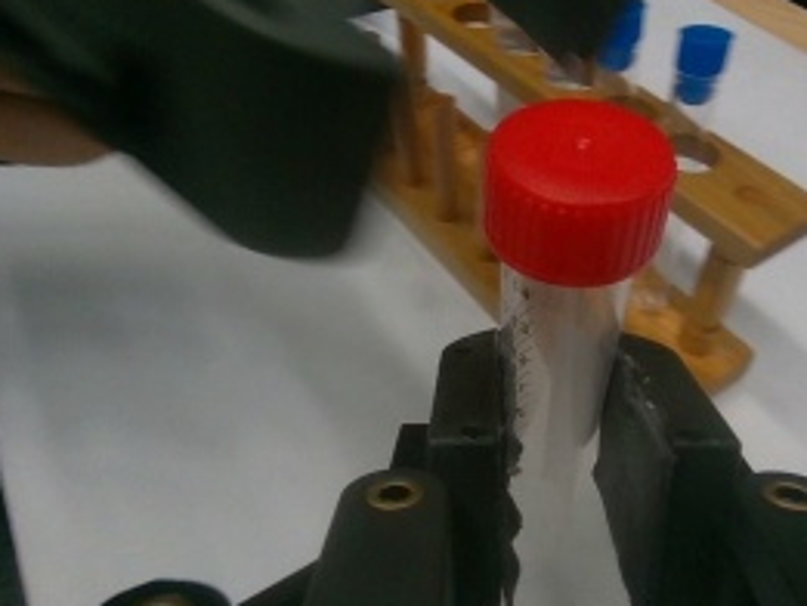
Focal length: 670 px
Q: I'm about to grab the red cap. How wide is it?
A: I'd say 1.6 cm.
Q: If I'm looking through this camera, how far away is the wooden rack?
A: 20.6 cm.
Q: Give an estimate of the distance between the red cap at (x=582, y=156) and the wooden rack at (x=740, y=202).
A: Roughly 16.7 cm.
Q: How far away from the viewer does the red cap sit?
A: Somewhere near 5.8 cm.
